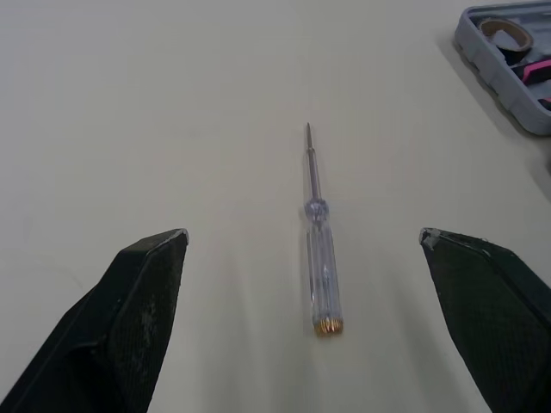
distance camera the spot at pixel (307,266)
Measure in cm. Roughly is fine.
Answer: 17 centimeters
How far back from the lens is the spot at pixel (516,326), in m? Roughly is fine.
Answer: 0.06 meters
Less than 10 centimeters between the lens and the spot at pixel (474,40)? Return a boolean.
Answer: false
